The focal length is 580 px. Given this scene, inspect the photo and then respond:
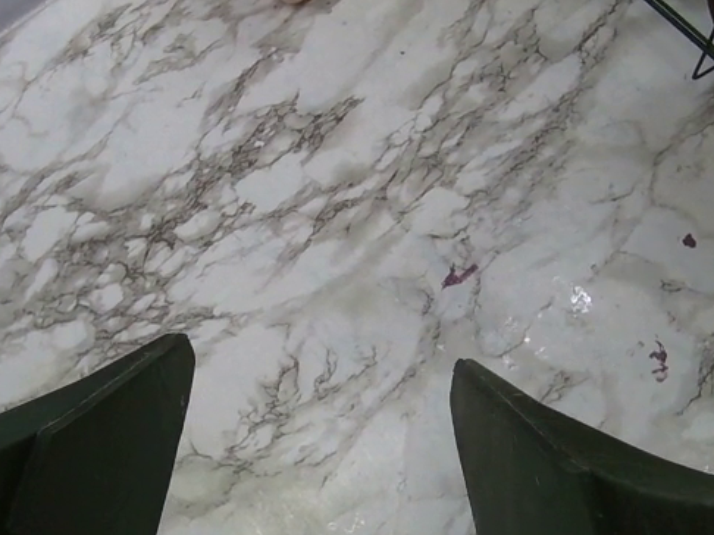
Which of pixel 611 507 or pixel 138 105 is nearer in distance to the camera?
pixel 611 507

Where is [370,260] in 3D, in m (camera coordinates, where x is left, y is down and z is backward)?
(-0.010, -0.004, -0.417)

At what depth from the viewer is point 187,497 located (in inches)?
14.94

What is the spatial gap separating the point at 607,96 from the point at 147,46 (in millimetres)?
403

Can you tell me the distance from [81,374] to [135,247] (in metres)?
0.109

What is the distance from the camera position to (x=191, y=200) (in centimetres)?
46.8

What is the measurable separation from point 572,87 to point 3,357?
0.491 meters

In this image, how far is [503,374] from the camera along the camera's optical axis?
0.370m

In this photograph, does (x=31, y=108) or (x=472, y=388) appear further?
(x=31, y=108)

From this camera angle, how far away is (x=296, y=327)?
0.409m

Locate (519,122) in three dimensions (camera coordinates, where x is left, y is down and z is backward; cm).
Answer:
(-11.8, -10.5, -43.3)

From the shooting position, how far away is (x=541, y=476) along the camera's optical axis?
9.5cm

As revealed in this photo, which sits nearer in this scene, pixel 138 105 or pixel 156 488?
pixel 156 488

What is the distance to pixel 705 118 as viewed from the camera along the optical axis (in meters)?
0.405

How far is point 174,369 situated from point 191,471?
0.278m

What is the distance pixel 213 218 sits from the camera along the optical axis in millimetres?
458

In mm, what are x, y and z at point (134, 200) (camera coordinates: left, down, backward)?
(188, -56, -480)

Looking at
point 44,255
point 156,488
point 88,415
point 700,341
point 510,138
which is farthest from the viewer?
point 44,255

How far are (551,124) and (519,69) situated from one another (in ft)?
0.178

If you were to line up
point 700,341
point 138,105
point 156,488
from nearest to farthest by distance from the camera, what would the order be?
point 156,488 < point 700,341 < point 138,105

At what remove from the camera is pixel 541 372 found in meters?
0.366

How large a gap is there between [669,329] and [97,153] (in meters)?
0.470

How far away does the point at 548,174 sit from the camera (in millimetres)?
414
